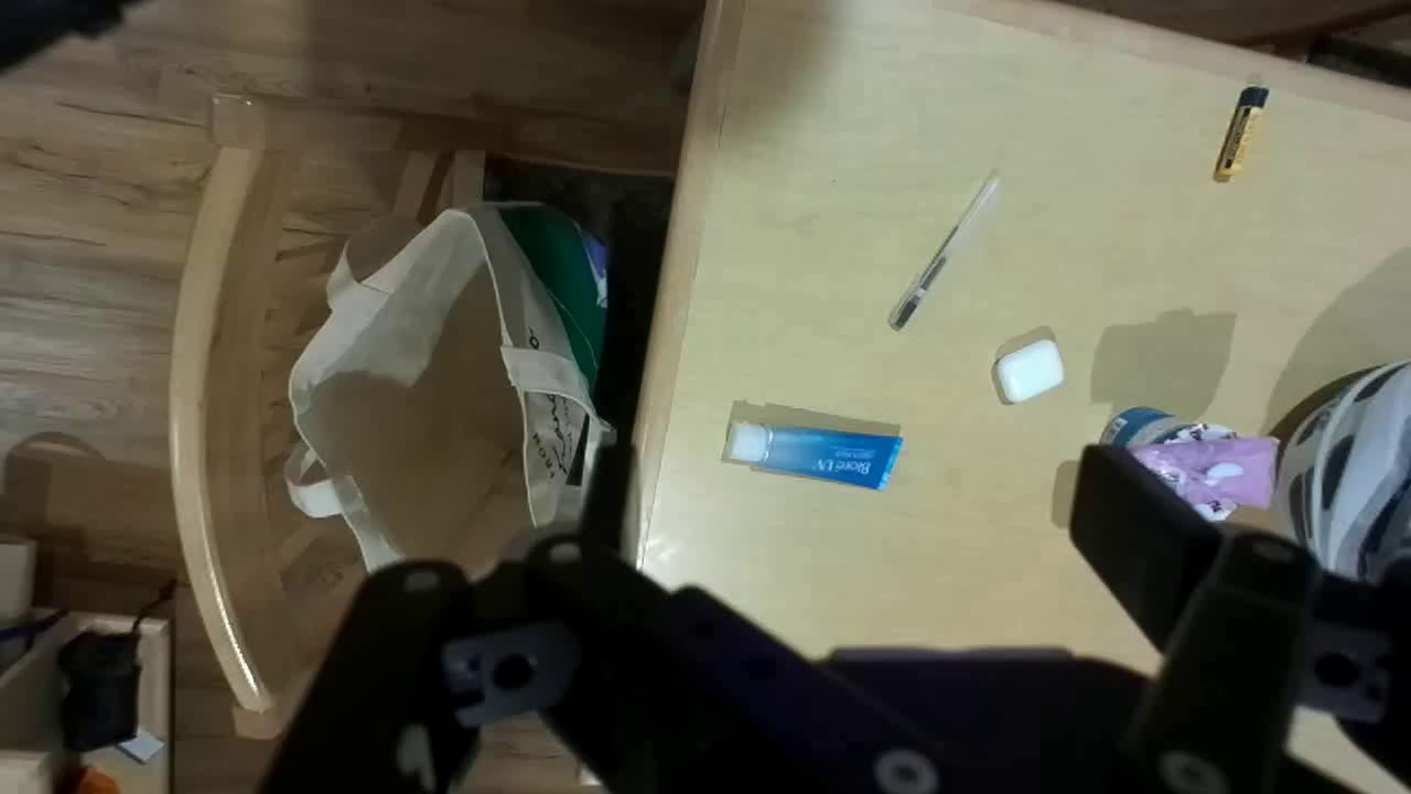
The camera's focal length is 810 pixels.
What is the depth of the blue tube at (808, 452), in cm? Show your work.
Actual span ≈ 14.3 cm
Endpoints: (730, 441), (893, 464)
Span in pixels = √((893 − 730)² + (464 − 441)²) = 165 px
Depth = focal length × actual span ÷ span in pixels = 810 × 14.3 ÷ 165 = 70.2 cm
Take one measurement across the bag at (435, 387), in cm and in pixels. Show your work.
Actual span ≈ 23.2 cm
Endpoints: (289, 390), (591, 384)
Span in pixels = √((591 − 289)² + (390 − 384)²) = 302 px
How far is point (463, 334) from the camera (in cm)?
88.1
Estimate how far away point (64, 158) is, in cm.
132.4
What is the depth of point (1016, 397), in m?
0.690
